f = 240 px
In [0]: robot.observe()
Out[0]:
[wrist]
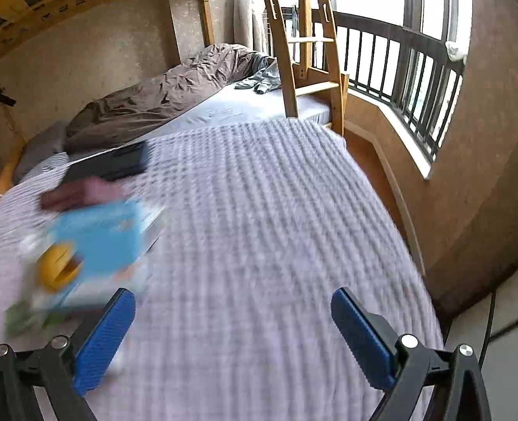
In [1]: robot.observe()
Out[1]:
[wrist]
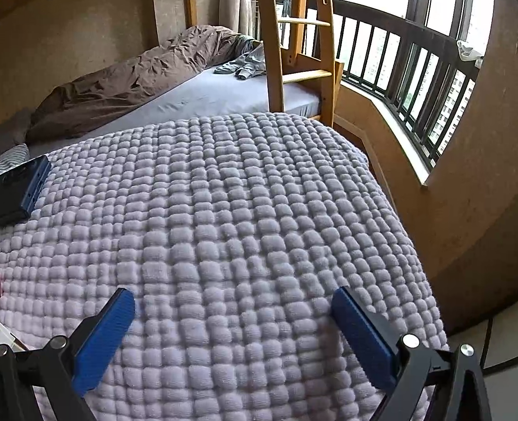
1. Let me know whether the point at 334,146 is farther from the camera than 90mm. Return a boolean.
true
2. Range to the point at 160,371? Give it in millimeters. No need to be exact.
around 82mm
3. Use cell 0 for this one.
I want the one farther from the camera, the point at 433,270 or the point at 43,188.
the point at 433,270
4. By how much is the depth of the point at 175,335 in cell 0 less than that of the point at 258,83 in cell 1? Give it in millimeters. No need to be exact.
1092mm
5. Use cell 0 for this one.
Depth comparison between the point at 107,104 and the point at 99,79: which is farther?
the point at 99,79
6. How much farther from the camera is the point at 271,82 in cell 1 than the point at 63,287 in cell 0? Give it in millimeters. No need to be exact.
799mm
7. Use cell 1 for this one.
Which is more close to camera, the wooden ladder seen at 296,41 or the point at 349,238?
the point at 349,238
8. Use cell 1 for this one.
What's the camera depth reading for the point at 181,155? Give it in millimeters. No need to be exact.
around 172mm
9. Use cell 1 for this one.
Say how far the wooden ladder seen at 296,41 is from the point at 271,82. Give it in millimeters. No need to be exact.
around 524mm
